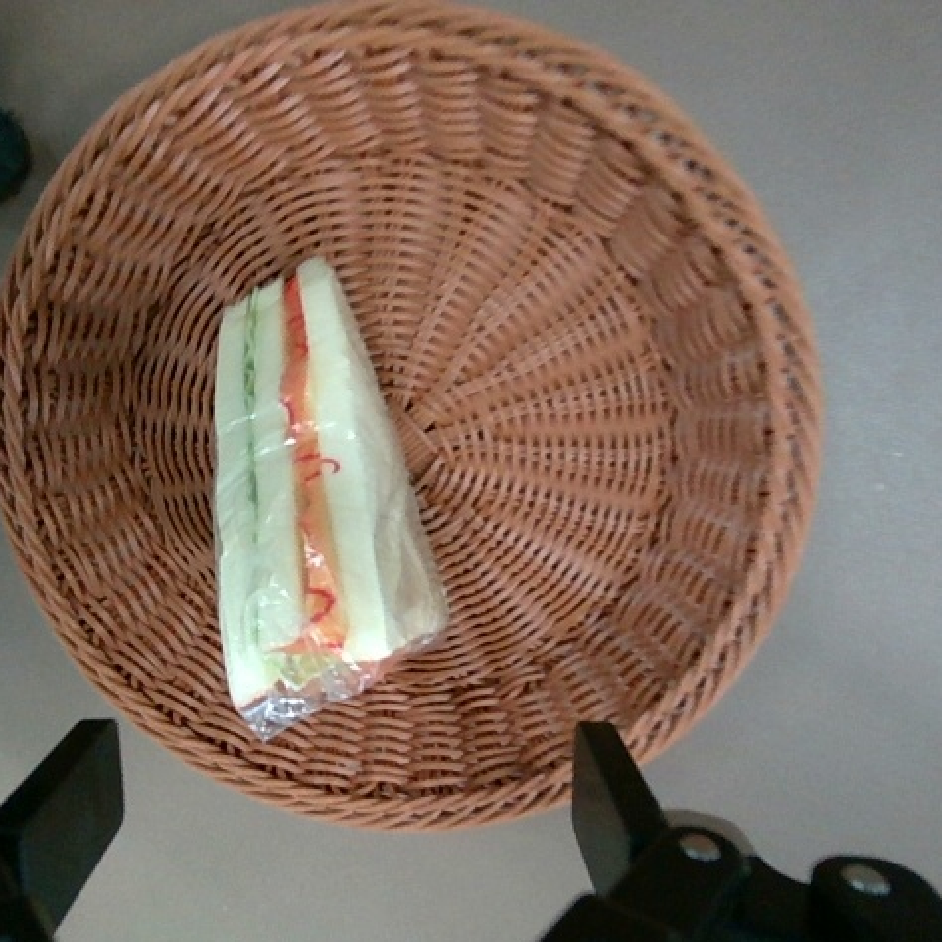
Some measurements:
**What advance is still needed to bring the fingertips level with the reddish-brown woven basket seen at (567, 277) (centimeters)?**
14.2 centimeters

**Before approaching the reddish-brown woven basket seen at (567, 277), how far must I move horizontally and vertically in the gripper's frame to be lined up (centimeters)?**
7.1 centimeters to the right, 10.8 centimeters up

